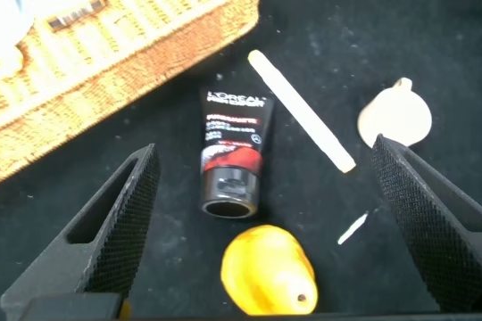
In camera coordinates, the bumpy yellow fruit near column 267, row 272 has a depth of 0.189 m.
A gripper closing on the tube near column 236, row 114 needs an opening of about 0.050 m.
From the viewpoint of this photo, the tube near column 236, row 114 is 0.268 m away.
